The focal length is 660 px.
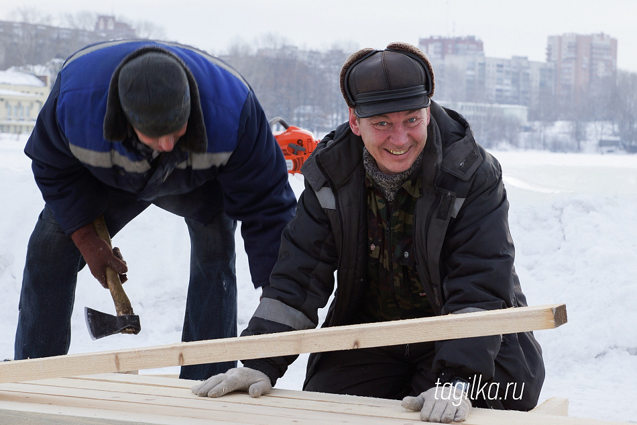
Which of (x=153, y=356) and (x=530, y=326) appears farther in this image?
(x=153, y=356)

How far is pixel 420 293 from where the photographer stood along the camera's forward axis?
2.33 m

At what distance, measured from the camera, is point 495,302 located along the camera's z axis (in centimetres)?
197

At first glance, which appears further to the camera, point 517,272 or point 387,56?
point 517,272

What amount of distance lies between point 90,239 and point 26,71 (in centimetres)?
3963

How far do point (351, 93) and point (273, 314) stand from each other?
77 cm

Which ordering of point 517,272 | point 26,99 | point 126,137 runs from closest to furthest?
point 126,137 → point 517,272 → point 26,99

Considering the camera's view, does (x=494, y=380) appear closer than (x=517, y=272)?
Yes

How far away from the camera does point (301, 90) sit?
29172mm

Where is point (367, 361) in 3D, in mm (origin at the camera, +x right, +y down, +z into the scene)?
(187, 565, 2488)

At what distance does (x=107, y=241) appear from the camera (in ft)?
9.55

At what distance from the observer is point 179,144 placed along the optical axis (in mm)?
2445

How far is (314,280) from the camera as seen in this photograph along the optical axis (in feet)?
7.55

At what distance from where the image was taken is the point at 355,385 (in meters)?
2.44

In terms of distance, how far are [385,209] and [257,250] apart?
79cm

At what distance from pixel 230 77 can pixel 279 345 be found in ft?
3.94

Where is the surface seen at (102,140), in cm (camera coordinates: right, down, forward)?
(-82, -27, 248)

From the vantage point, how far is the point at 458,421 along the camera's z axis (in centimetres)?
179

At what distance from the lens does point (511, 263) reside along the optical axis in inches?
80.6

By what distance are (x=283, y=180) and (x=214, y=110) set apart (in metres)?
0.48

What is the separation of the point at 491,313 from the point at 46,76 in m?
39.9

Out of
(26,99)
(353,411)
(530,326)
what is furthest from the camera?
(26,99)

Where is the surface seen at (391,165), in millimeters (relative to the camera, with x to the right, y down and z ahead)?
(232, -150, 2092)
